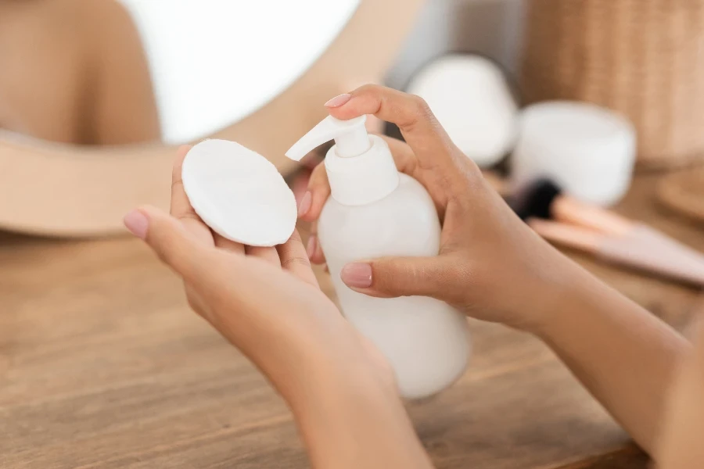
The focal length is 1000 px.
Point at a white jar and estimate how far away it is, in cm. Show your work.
Position in the image: (576, 151)
Opposite edges: (519, 135), (632, 166)
Span in the image = √((632 − 519)² + (166 − 135)²) = 117 px
Real span ≈ 8.0 cm
Distance = focal length × real span / span in the image = 1000 × 8.0 / 117 = 68.4 cm
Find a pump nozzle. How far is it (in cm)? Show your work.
Position in the image: (338, 132)
Opposite edges: (286, 152), (366, 132)
Span in the image = √((366 − 286)² + (152 − 132)²) = 82 px
Real span ≈ 3.6 cm
Distance = focal length × real span / span in the image = 1000 × 3.6 / 82 = 43.9 cm
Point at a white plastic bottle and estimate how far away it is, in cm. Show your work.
Position in the image: (380, 233)
Opposite edges: (333, 118), (436, 390)
Span in the image = √((436 − 333)² + (390 − 118)²) = 291 px
Real span ≈ 13.0 cm
Distance = focal length × real span / span in the image = 1000 × 13.0 / 291 = 44.7 cm
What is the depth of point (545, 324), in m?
0.49
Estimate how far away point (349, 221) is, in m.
0.44
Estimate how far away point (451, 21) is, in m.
0.76
